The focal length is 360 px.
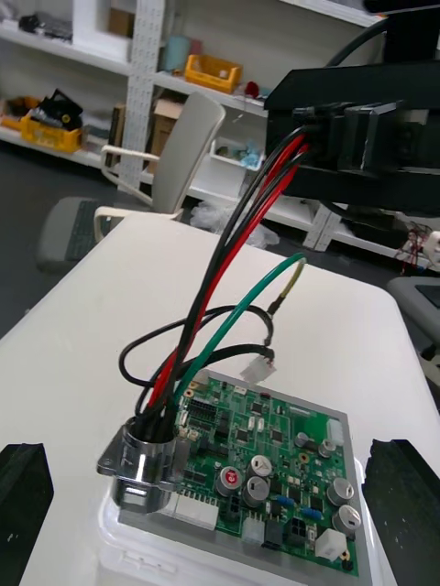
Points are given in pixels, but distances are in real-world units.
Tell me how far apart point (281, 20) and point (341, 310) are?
2304 millimetres

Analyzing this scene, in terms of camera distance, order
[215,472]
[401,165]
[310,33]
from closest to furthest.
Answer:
[401,165] → [215,472] → [310,33]

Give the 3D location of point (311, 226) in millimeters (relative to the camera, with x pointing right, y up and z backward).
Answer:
(688, 476, -2625)

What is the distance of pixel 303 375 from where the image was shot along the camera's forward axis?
0.62m

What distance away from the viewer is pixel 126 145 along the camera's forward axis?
2411 mm

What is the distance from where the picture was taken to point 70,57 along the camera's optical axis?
222.1cm

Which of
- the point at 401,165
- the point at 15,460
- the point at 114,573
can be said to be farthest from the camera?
the point at 114,573

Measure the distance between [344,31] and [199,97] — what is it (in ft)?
5.51

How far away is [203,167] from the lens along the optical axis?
2.52 metres

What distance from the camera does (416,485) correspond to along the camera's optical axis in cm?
8.3

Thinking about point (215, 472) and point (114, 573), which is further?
point (114, 573)

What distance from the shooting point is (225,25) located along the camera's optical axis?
2341mm

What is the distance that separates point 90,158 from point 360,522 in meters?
2.74

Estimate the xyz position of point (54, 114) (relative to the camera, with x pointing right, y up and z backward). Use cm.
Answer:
(-114.0, 124.4, -250.1)

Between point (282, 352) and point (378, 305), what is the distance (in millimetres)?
352

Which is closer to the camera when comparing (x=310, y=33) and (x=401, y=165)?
(x=401, y=165)

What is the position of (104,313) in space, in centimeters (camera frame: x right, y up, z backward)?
(-19.6, -3.8, -62.4)

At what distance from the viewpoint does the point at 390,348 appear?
0.74 m

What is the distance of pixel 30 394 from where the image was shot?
0.47 metres

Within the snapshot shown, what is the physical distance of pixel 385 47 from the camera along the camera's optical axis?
0.683ft

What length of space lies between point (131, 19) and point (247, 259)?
221.0cm

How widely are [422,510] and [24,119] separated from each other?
300.3cm

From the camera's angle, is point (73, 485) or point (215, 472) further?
point (73, 485)
